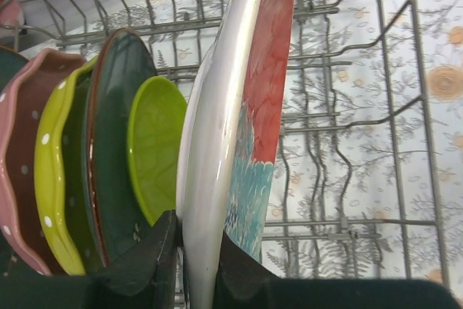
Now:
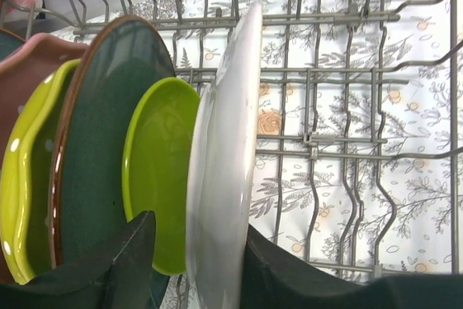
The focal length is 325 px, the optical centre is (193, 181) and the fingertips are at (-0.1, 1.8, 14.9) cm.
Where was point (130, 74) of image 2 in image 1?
[127, 77]
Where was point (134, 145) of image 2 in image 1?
[134, 136]
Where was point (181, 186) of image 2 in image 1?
[171, 171]
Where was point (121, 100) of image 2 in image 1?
[121, 99]
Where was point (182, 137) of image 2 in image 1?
[170, 126]
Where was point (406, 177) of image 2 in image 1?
[359, 142]
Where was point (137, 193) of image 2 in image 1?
[141, 177]
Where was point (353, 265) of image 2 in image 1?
[324, 220]
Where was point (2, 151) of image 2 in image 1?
[29, 149]
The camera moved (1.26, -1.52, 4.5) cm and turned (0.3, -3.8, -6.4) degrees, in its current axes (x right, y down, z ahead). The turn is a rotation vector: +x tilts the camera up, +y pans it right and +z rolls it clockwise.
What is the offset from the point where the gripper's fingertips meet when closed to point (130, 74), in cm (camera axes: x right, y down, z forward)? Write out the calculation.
Same point in image 1: (127, 77)
Lens distortion: small
With the camera's turn undone = (127, 77) rotated by (-0.3, 3.8, 6.4) degrees = (161, 74)
Parallax in x = 161 − 130 = 31 px
Pixels from centre = 161 − 193 = -32 px
Depth = (focal length × move right − pixels from centre × move ahead) ÷ parallax = (325 × 1.26 − (-32) × 4.5) ÷ 31 = (409.5 − (-144)) ÷ 31 = 553.5 ÷ 31 = 17.9 cm
Right of the camera = (x − centre x) × depth ÷ focal length = (130 − 193) × 17.9 ÷ 325 = -3.5 cm
Down from the camera = (y − centre y) × depth ÷ focal length = (74 − 181) × 17.9 ÷ 325 = -5.9 cm
From the fingertips = (right, down, depth) − fingertips = (-3.5, -5.9, 17.9) − (-0.1, 1.8, 14.9) = (-3.4, -7.7, 3.0) cm
Would the fingertips close on that exact spot? no
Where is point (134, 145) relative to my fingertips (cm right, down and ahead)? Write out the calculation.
Same point in image 1: (134, 136)
Lens distortion: small
With the camera's turn undone = (134, 136) rotated by (-0.3, 3.8, 6.4) degrees = (161, 133)
Parallax in x = 161 − 134 = 27 px
Pixels from centre = 161 − 193 = -32 px
Depth = (focal length × move right − pixels from centre × move ahead) ÷ parallax = (325 × 1.26 − (-32) × 4.5) ÷ 27 = (409.5 − (-144)) ÷ 27 = 553.5 ÷ 27 = 20.5 cm
Right of the camera = (x − centre x) × depth ÷ focal length = (134 − 193) × 20.5 ÷ 325 = -3.7 cm
Down from the camera = (y − centre y) × depth ÷ focal length = (145 − 181) × 20.5 ÷ 325 = -2.3 cm
From the fingertips = (right, down, depth) − fingertips = (-3.7, -2.3, 20.5) − (-0.1, 1.8, 14.9) = (-3.6, -4.1, 5.6) cm
Would the fingertips close on that exact spot? no
